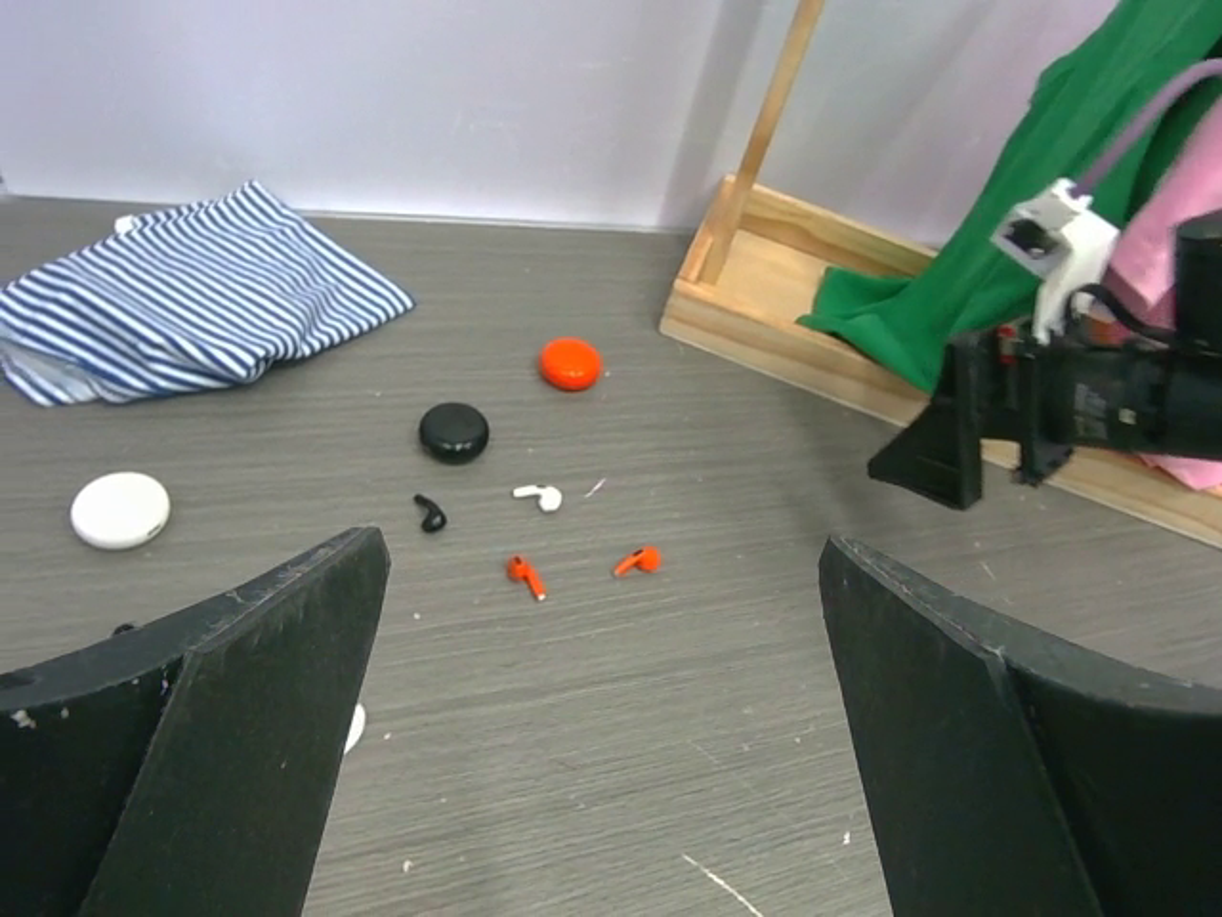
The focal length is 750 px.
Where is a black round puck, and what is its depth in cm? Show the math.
Position in the image: (451, 428)
Edge pixels: (419, 433), (489, 433)
Size in pixels = 489 - 419 = 70 px
True size ≈ 4.8 cm
Distance from the camera = focal length * true size / size in pixels = 750 * 4.8 / 70 = 51.4 cm
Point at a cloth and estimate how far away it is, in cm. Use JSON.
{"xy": [201, 295], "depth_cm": 53.9}
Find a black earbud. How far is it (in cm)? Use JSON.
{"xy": [434, 520], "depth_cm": 48.3}
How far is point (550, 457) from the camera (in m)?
0.548
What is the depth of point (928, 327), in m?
0.617
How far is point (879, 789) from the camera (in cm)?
11.7
